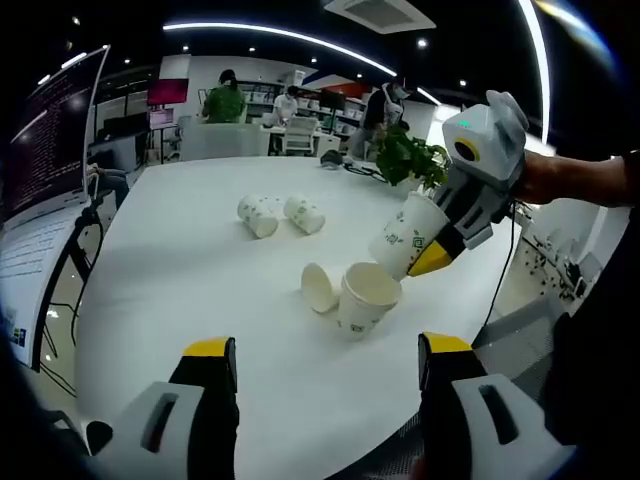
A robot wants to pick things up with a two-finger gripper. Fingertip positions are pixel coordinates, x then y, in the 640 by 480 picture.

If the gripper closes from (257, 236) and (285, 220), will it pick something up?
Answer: No

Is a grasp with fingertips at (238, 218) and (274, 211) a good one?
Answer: Yes

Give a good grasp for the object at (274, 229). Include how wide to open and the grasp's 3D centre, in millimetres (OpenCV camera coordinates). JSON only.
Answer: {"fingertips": [[239, 219], [274, 210]], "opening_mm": 89, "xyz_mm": [-147, -55, 442]}

